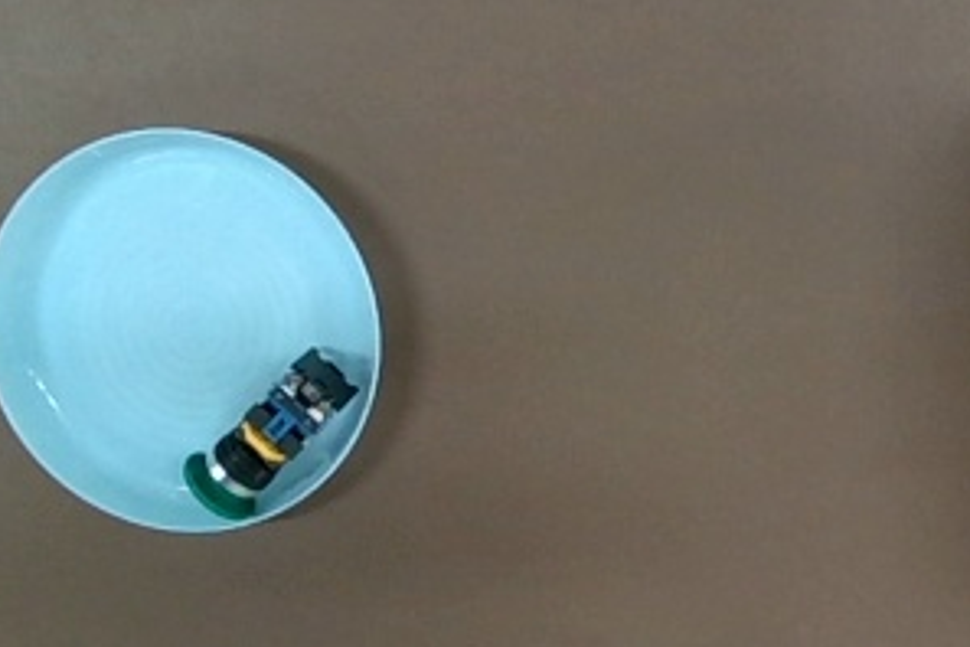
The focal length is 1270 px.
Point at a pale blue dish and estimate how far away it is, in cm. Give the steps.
Location: (125, 285)
Edge pixels: (181, 129), (181, 530)
Apparent size = 530 - 129 = 401 px
Actual size ≈ 18.5 cm
Depth = focal length × actual size / apparent size = 1270 × 18.5 / 401 = 58.6 cm
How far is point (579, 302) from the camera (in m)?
0.572
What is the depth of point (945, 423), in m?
0.570
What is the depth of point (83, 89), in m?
0.572
